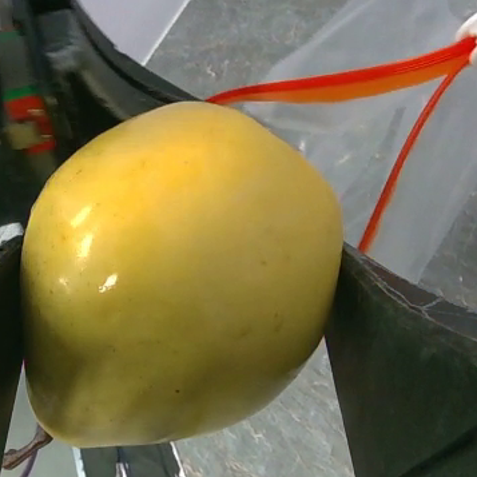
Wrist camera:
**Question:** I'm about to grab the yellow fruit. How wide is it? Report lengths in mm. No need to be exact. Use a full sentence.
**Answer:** The real width of the yellow fruit is roughly 73 mm.

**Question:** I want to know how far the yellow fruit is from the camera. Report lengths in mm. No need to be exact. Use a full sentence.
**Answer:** The distance between the camera and the yellow fruit comes out to 103 mm.

